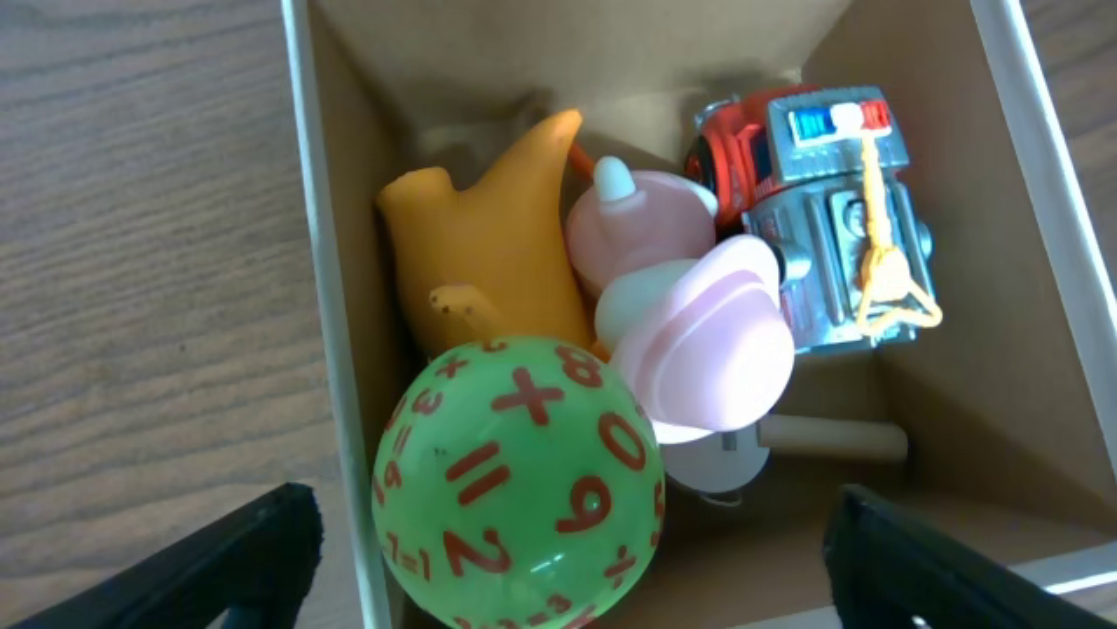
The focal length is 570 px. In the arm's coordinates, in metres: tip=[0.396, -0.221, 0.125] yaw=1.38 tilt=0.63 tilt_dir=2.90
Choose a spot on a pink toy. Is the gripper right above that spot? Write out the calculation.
Pink toy: pixel (641, 217)
Going straight down, the gripper lands at: (556, 516)
Gap right in the image ≈ 0.029 m
Gap up in the image ≈ 0.081 m
Image right, in the arm's axes = (cos(yaw), sin(yaw)) = (cos(1.38), sin(1.38)) = (0.190, 0.982)
Image up, in the arm's axes = (-sin(yaw), cos(yaw)) = (-0.982, 0.190)
Move = gap right * image right + gap up * image up = 0.029 * (0.190, 0.982) + 0.081 * (-0.982, 0.190) = (-0.074, 0.044) m
Goal = tip + move = (0.396, -0.221) + (-0.074, 0.044) = (0.322, -0.177) m
Length of the move = sqrt((-0.074)^2 + 0.044^2) = 0.086 m
Lined up (within 0.02 m)? 0.086 >= 0.02, so no
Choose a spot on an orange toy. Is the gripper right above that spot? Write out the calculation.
Orange toy: pixel (482, 264)
Going straight down, the gripper lands at: (556, 516)
Gap right in the image ≈ -0.021 m
Gap up in the image ≈ 0.062 m
Image right, in the arm's axes = (cos(yaw), sin(yaw)) = (cos(1.38), sin(1.38)) = (0.190, 0.982)
Image up, in the arm's axes = (-sin(yaw), cos(yaw)) = (-0.982, 0.190)
Move = gap right * image right + gap up * image up = -0.021 * (0.190, 0.982) + 0.062 * (-0.982, 0.190) = (-0.065, -0.009) m
Goal = tip + move = (0.396, -0.221) + (-0.065, -0.009) = (0.331, -0.230) m
Length of the move = sqrt((-0.065)^2 + (-0.009)^2) = 0.066 m
Lined up (within 0.02 m)? 0.066 >= 0.02, so no
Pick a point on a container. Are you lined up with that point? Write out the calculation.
Container: pixel (416, 70)
Going straight down, the gripper lands at: (556, 516)
Gap right in the image ≈ -0.048 m
Gap up in the image ≈ 0.136 m
Image right, in the arm's axes = (cos(yaw), sin(yaw)) = (cos(1.38), sin(1.38)) = (0.190, 0.982)
Image up, in the arm's axes = (-sin(yaw), cos(yaw)) = (-0.982, 0.190)
Move = gap right * image right + gap up * image up = -0.048 * (0.190, 0.982) + 0.136 * (-0.982, 0.190) = (-0.143, -0.021) m
Goal = tip + move = (0.396, -0.221) + (-0.143, -0.021) = (0.253, -0.242) m
Length of the move = sqrt((-0.143)^2 + (-0.021)^2) = 0.145 m
Lined up (within 0.02 m)? 0.145 >= 0.02, so no
